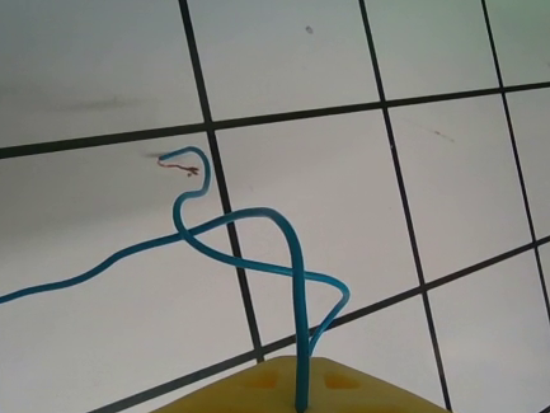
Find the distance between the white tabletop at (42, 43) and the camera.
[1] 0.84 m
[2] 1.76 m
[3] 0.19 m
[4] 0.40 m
3
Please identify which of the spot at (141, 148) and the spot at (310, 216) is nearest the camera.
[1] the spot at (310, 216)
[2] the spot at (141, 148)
2
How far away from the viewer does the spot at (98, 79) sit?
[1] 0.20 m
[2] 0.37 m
1
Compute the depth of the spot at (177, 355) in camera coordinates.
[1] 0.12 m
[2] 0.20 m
2
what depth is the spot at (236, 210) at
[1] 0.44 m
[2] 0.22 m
2
